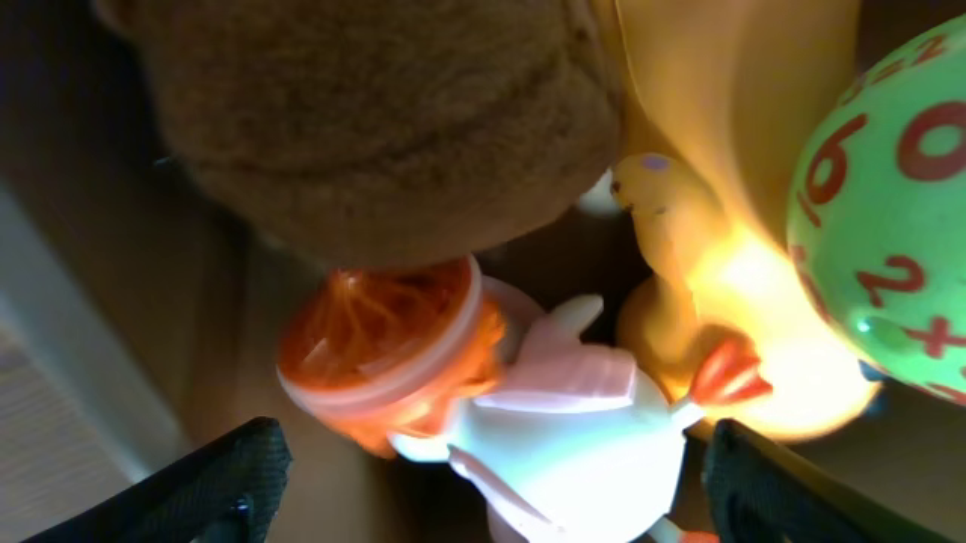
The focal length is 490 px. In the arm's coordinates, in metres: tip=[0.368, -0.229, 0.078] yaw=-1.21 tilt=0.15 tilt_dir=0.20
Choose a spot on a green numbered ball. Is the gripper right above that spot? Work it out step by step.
Green numbered ball: at (877, 198)
Spot straight below the gripper: (480, 388)
Error right in the picture: about 0.053 m
Error up in the picture: about 0.050 m
Picture right, in the arm's axes = (cos(yaw), sin(yaw)) = (cos(-1.21), sin(-1.21)) = (0.353, -0.936)
Picture up, in the arm's axes = (-sin(yaw), cos(yaw)) = (0.936, 0.353)
Move = error right * picture right + error up * picture up = 0.053 * (0.353, -0.936) + 0.050 * (0.936, 0.353) = (0.066, -0.032) m
Target = tip + move = (0.368, -0.229) + (0.066, -0.032) = (0.434, -0.261) m
Length of the move = sqrt(0.066^2 + (-0.032)^2) = 0.073 m
Lined up (within 0.02 m)? 0.073 >= 0.02, so no
